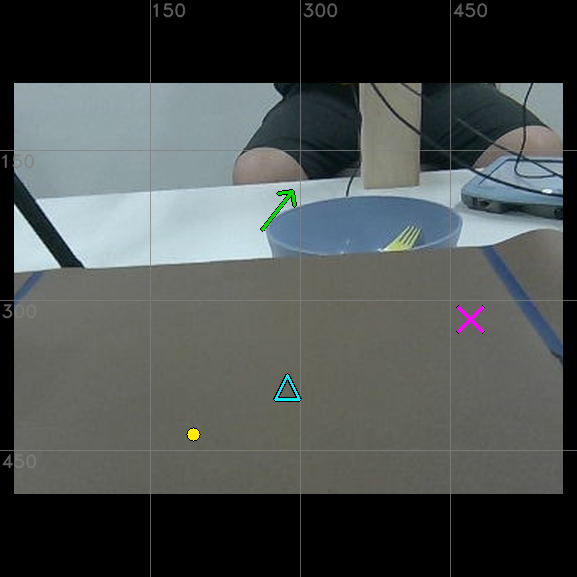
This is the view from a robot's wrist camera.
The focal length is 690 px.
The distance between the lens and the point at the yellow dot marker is 0.371 m.
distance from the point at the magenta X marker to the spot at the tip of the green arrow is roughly 0.775 m
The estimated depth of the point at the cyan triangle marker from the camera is 0.411 m.
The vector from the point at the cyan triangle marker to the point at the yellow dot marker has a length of 0.069 m.
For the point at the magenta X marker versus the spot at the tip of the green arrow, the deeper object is the spot at the tip of the green arrow.
